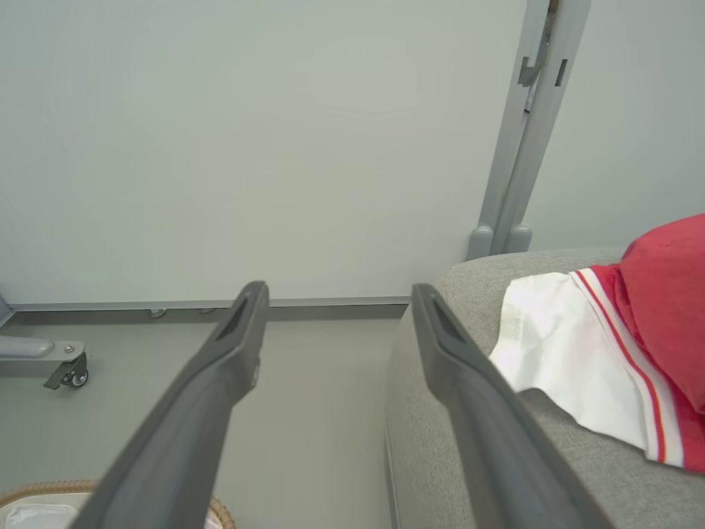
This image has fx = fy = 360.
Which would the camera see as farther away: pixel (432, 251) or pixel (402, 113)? pixel (432, 251)
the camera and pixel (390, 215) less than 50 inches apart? yes
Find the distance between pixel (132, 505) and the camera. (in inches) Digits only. 2.0
